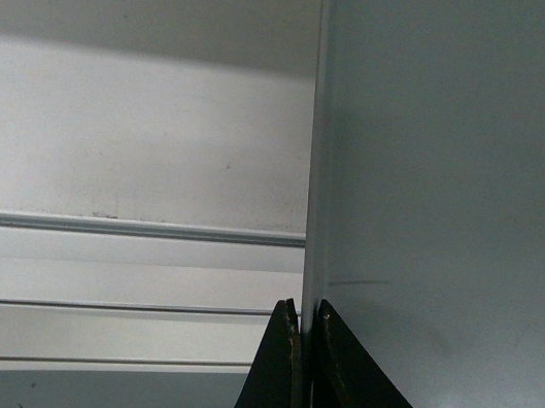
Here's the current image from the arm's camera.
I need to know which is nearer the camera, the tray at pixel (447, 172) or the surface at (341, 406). the surface at (341, 406)
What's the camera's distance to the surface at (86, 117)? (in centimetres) Somewhere near 26.7 centimetres.
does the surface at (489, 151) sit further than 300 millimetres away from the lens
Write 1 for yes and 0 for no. 0
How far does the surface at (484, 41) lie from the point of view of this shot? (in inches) I'd say 5.2 inches.
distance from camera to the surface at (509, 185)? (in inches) Close to 4.9 inches.
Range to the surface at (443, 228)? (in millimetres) Somewhere near 114 millimetres.
